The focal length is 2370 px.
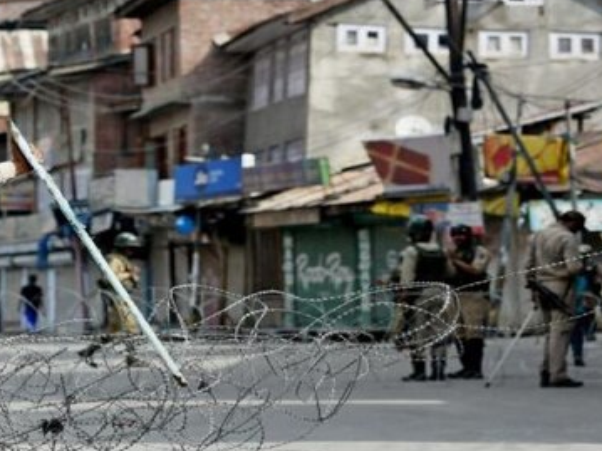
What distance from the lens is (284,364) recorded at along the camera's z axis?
35.2 ft

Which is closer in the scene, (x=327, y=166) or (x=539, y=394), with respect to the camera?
(x=539, y=394)

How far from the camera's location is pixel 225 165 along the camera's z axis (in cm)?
5594

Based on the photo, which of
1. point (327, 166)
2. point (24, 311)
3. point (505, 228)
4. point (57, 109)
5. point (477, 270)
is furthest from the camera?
point (57, 109)

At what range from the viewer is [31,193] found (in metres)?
78.1

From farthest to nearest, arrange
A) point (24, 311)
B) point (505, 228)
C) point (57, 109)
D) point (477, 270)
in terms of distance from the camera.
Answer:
point (57, 109) > point (24, 311) > point (505, 228) > point (477, 270)

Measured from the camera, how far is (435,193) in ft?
151

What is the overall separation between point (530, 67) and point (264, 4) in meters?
11.1

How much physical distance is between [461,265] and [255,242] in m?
35.8

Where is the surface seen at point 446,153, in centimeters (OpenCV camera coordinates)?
(281, -139, 4568)

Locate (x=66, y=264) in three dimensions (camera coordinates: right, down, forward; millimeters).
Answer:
(-6970, 1145, 70272)

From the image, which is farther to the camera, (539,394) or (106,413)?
(539,394)

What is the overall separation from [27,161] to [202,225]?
161 ft

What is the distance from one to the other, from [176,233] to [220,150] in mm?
2881

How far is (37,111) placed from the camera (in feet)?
254

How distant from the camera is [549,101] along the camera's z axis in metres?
56.0

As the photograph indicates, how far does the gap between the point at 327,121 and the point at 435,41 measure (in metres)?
3.21

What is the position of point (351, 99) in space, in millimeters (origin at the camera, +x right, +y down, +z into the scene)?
(1197, -2994, 56395)

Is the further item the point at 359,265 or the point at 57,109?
the point at 57,109

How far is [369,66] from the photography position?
56464mm

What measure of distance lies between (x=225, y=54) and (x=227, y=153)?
8.89ft

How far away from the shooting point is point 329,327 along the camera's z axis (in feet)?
36.0

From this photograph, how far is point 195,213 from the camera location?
193ft
